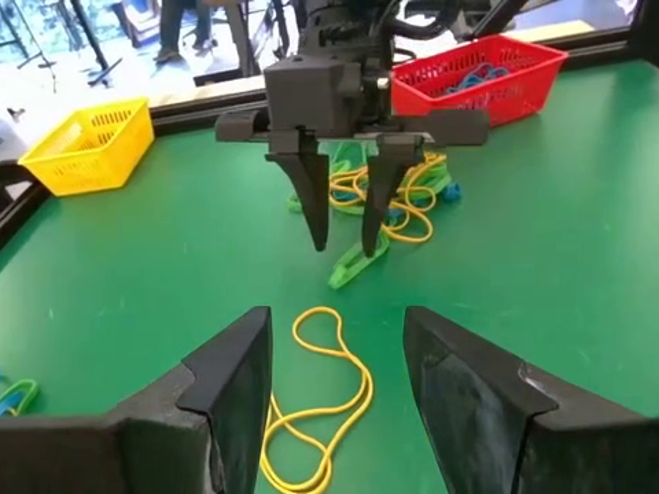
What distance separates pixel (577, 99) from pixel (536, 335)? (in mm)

336 millimetres

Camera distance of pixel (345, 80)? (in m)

0.229 metres

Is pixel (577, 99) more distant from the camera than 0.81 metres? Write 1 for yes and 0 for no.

0

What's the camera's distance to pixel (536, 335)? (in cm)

27.2 centimetres

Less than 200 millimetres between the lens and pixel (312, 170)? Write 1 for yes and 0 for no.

0

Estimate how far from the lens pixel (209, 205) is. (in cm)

44.5 centimetres

